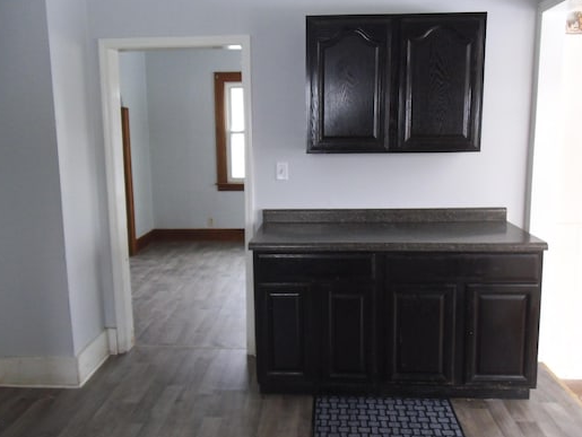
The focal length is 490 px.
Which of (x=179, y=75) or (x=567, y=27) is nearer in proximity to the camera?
(x=567, y=27)

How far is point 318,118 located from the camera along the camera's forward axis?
2712 millimetres

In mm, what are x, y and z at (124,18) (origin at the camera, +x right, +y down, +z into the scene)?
(-1024, -1234, 3003)

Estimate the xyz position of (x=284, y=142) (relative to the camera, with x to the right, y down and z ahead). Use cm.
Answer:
(-4, -47, 305)

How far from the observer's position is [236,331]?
12.0ft

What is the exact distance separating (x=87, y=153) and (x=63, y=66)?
20.9 inches

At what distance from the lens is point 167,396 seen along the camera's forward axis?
9.12 feet

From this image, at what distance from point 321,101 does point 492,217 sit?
1.29 metres

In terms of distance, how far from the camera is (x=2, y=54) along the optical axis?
8.54 feet

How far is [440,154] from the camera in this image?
2994 mm

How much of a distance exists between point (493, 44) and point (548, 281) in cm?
153

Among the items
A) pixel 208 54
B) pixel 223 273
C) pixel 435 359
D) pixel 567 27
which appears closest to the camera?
pixel 435 359

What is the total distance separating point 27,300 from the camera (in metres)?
2.82

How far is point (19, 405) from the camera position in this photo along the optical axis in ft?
8.90

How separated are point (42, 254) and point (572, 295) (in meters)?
3.39

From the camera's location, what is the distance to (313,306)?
8.60 ft

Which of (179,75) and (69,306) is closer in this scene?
(69,306)

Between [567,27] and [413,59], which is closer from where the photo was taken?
[413,59]

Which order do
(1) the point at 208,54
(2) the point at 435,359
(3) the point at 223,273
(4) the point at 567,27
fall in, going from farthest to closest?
(1) the point at 208,54, (3) the point at 223,273, (4) the point at 567,27, (2) the point at 435,359

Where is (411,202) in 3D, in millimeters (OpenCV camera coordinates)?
(756, -99, 3051)

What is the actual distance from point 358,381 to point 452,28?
1.95 m

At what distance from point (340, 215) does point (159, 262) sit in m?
3.24

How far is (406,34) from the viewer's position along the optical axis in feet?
8.51
